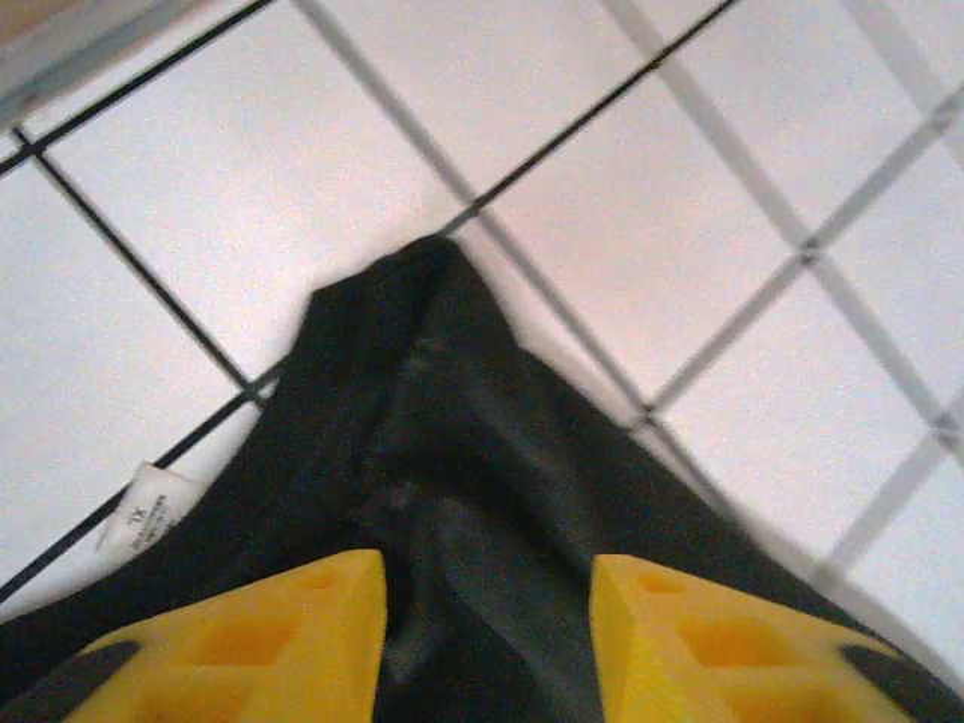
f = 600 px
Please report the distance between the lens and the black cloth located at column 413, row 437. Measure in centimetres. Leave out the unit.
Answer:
18.9
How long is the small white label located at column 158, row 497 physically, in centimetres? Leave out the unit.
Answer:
2.9
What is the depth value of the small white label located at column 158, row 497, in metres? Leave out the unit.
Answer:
0.185
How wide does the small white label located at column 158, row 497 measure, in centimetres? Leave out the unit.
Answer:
1.7
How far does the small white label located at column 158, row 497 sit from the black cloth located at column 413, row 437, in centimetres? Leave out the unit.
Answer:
8.2
